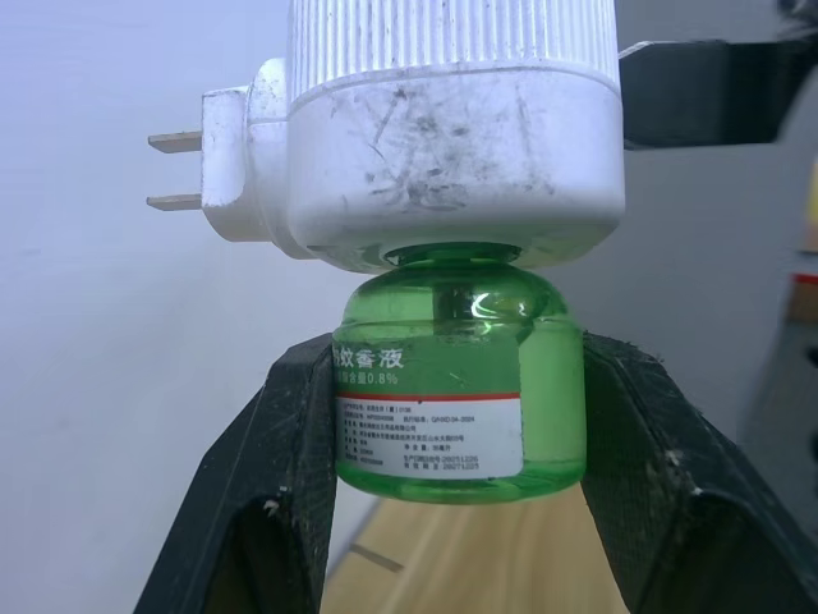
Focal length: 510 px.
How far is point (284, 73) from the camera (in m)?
0.07
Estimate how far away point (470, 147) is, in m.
0.06
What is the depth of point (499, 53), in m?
0.06
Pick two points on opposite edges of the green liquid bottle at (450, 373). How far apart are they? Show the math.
True size ~ 3.8 cm
Edges: (336, 376), (583, 370)
Apparent size = sqrt((583 - 336)**2 + (376 - 370)**2) = 247 px
